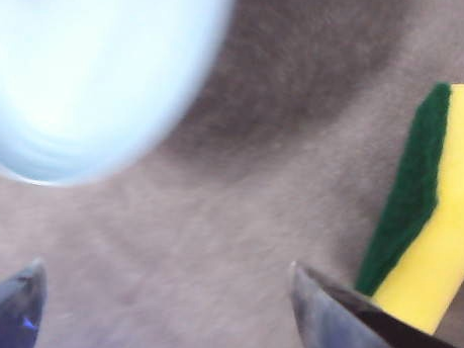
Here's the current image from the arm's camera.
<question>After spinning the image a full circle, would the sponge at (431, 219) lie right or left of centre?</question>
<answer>right</answer>
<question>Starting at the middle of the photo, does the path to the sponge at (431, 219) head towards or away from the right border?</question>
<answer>towards</answer>
